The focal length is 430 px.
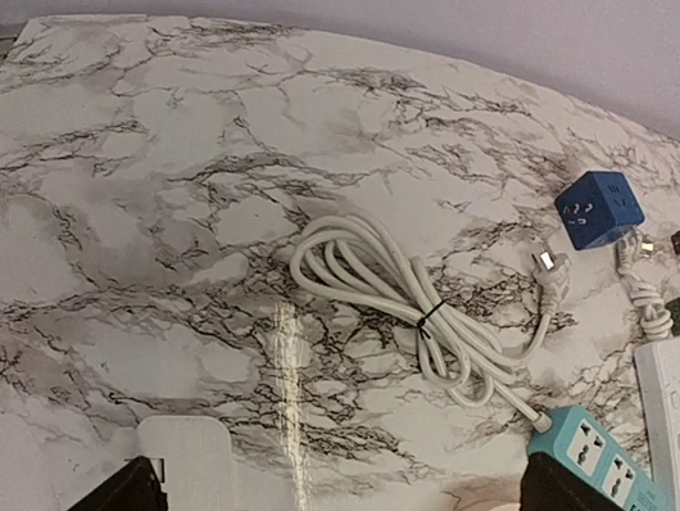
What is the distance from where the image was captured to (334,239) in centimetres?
29.4

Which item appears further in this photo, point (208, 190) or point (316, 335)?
point (208, 190)

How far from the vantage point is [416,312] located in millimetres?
279

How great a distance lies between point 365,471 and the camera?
253mm

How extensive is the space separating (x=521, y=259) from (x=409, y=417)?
0.580ft

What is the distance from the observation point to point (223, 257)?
28.9cm

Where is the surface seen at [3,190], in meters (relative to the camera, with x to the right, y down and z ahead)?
(-0.258, -0.050, 0.260)

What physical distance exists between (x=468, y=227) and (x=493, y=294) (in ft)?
0.201

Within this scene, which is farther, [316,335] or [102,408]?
[316,335]

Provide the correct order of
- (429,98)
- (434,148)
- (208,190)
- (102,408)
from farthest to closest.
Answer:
(429,98) > (434,148) > (208,190) > (102,408)

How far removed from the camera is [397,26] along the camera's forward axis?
437 millimetres

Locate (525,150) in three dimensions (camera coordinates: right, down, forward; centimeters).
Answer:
(19.9, -11.3, 42.8)

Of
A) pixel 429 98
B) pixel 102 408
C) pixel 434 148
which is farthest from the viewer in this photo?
pixel 429 98

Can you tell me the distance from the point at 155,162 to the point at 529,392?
1.116 feet

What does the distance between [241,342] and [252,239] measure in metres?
0.074

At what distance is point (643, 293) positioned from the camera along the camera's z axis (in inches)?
14.36

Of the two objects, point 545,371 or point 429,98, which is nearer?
point 545,371

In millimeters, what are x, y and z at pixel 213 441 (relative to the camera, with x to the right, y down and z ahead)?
(-76, 111, 237)

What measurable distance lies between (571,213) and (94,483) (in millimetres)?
451

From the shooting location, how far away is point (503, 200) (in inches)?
15.18

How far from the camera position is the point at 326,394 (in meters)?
0.268

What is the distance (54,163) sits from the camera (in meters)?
0.282

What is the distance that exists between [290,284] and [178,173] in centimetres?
12.0
